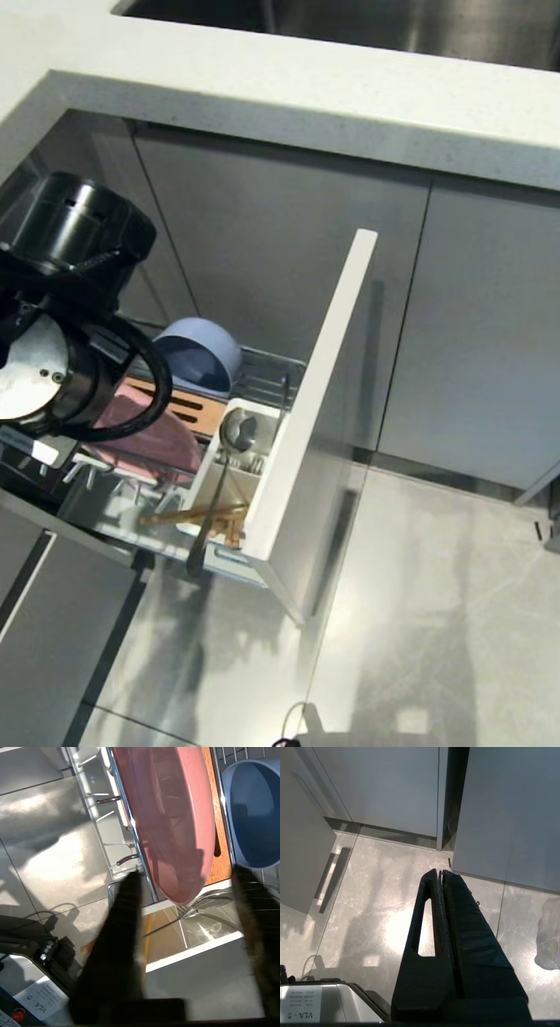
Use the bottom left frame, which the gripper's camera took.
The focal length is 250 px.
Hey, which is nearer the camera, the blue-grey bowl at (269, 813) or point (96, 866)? The blue-grey bowl at (269, 813).
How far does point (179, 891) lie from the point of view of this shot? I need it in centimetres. Depth: 19.9 centimetres.
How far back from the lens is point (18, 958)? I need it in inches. About 24.3 inches from the camera.
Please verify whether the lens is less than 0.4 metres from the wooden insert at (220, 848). yes
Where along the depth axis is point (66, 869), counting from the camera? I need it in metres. It's roughly 0.818 metres from the lens.
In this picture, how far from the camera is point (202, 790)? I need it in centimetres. The depth is 13.8 centimetres.
